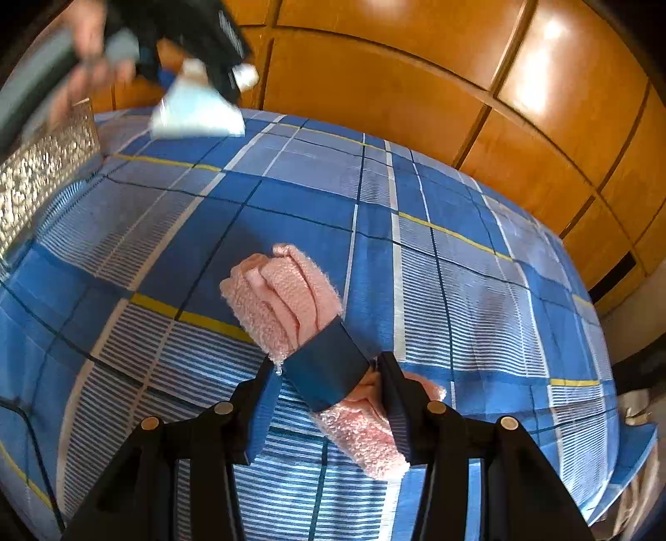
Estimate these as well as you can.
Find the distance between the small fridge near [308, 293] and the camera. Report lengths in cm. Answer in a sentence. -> There isn't a small fridge in this view.
